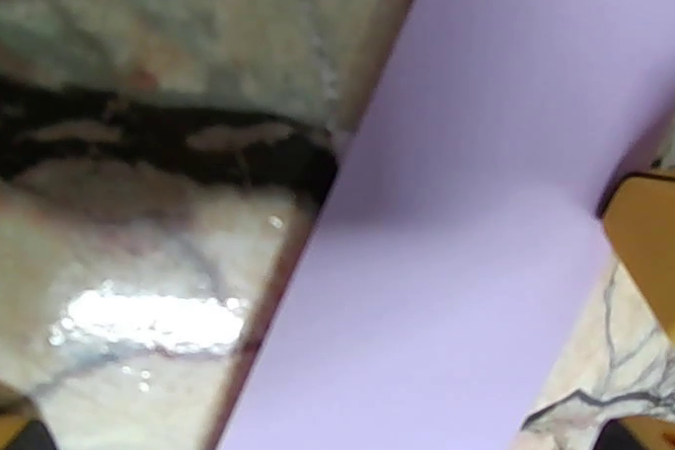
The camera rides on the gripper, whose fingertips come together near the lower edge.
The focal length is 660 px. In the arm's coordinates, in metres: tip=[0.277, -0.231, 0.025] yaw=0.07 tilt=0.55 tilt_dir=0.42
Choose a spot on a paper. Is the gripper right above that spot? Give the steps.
Paper: at (564, 17)
Where the gripper would land: (232, 375)
Error right in the picture ≈ 0.074 m
Error up in the picture ≈ 0.059 m
Picture right, in the arm's axes = (cos(yaw), sin(yaw)) = (cos(0.07), sin(0.07)) = (0.998, 0.070)
Picture up, in the arm's axes = (-sin(yaw), cos(yaw)) = (-0.070, 0.998)
Move = error right × picture right + error up × picture up = 0.074 × (0.998, 0.070) + 0.059 × (-0.070, 0.998) = (0.070, 0.064) m
Target = tip + move = (0.277, -0.231) + (0.070, 0.064) = (0.347, -0.167) m
Length of the move = √(0.070² + 0.064²) = 0.095 m
Lined up (within 0.02 m)? 0.095 ≥ 0.02, so no
